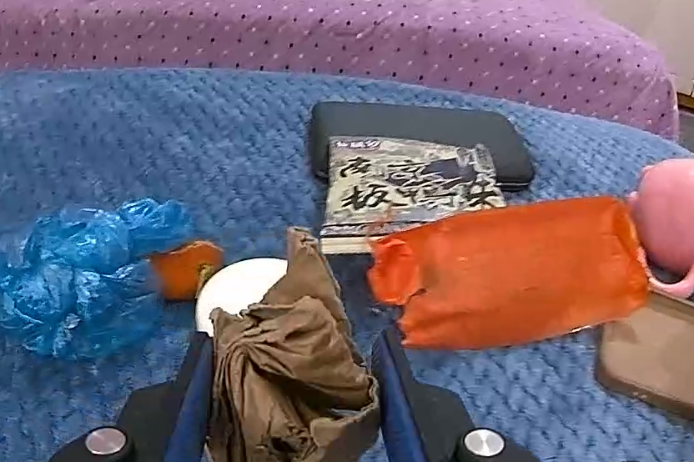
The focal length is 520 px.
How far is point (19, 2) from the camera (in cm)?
96.7
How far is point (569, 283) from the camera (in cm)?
21.8
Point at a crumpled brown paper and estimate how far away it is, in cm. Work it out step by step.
Pixel: (289, 394)
Edges: (213, 360), (365, 365)
Apparent size = sqrt((365 - 213)^2 + (365 - 360)^2) = 152 px
Physical size ≈ 3.1 cm
Depth = focal length * physical size / apparent size = 520 * 3.1 / 152 = 10.6 cm
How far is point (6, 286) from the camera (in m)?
0.19
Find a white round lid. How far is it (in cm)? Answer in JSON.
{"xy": [228, 283], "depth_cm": 22.4}
